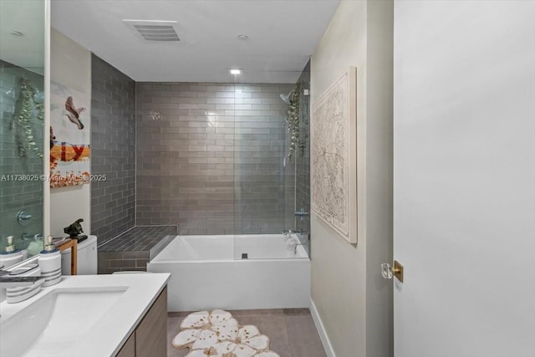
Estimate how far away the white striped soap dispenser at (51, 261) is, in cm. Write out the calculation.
Endpoints: (49, 236), (55, 284)
Physical size ~ 22.8 cm
Size in pixels = sqrt((55 - 49)**2 + (284 - 236)**2) = 48 px
Focal length ~ 280 px
Distance from the camera = focal length * physical size / size in pixels = 280 * 22.8 / 48 = 133.0 cm
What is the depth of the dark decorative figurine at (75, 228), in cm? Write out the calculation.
Endpoints: (63, 232), (83, 219)
Physical size ~ 18.2 cm
Size in pixels = sqrt((83 - 63)**2 + (232 - 219)**2) = 24 px
Distance from the camera = focal length * physical size / size in pixels = 280 * 18.2 / 24 = 212.3 cm
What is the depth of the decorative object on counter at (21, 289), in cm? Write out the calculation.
Endpoints: (25, 265), (25, 300)
Physical size ~ 14.8 cm
Size in pixels = 300 - 265 = 35 px
Distance from the camera = focal length * physical size / size in pixels = 280 * 14.8 / 35 = 118.4 cm
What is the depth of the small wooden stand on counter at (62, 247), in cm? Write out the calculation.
Endpoints: (72, 238), (71, 275)
Physical size ~ 22.6 cm
Size in pixels = sqrt((72 - 71)**2 + (275 - 238)**2) = 37 px
Distance from the camera = focal length * physical size / size in pixels = 280 * 22.6 / 37 = 171.0 cm
